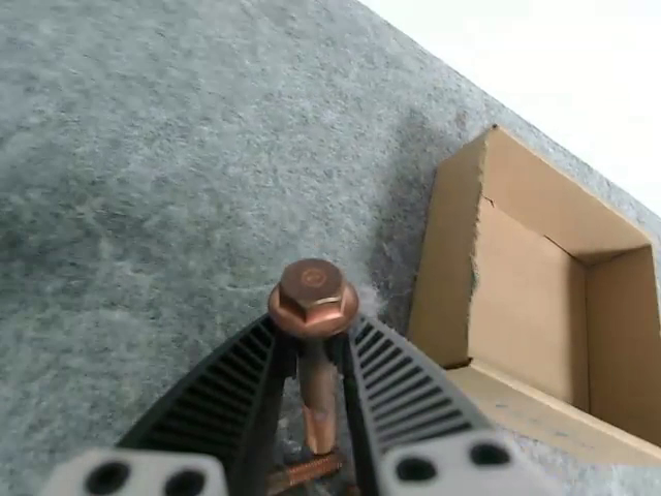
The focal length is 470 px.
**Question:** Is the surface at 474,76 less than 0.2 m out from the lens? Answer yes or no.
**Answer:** no

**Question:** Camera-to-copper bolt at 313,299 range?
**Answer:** I'd estimate 0.103 m.

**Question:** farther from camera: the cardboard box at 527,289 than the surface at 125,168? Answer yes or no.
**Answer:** yes

